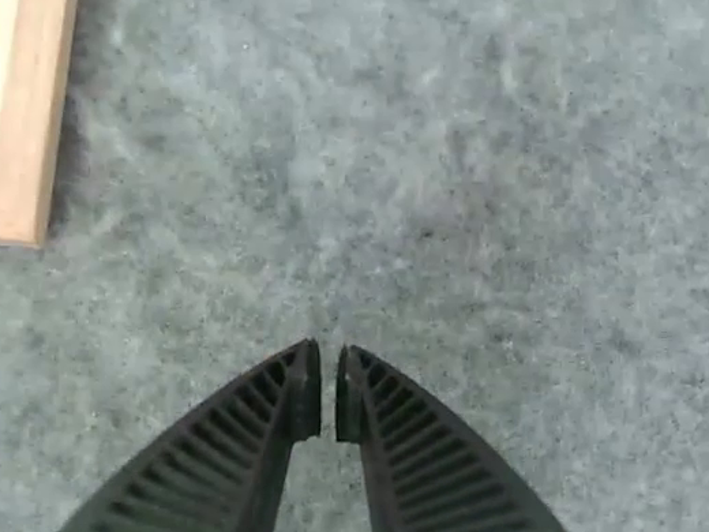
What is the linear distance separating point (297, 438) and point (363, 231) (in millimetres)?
62

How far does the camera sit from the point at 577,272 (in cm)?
17.4

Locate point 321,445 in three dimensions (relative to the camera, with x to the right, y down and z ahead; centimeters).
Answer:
(-0.8, 4.4, 15.2)

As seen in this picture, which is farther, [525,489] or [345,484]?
[345,484]

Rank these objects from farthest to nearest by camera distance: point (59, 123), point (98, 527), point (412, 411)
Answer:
point (59, 123), point (412, 411), point (98, 527)

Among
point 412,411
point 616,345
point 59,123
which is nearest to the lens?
point 412,411

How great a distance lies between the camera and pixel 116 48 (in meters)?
0.153

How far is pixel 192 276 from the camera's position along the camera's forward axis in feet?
0.496

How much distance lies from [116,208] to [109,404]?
47 millimetres

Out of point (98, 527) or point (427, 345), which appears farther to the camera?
point (427, 345)

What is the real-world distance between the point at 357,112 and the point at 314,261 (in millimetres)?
42

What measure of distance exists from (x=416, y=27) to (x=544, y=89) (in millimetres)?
41

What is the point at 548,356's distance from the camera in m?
0.170

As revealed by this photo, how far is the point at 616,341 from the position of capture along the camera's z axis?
0.175 meters

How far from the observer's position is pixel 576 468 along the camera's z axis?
0.168 meters

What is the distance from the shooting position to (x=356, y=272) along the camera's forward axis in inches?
6.30

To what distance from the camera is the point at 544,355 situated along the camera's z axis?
170mm

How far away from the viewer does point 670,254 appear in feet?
0.594

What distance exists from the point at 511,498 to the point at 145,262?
0.101m

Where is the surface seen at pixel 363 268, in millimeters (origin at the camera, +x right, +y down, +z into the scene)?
(2, 1, 160)

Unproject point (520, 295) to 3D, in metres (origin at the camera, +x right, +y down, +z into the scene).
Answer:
(0.045, 0.008, 0.170)

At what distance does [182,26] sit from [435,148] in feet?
0.240
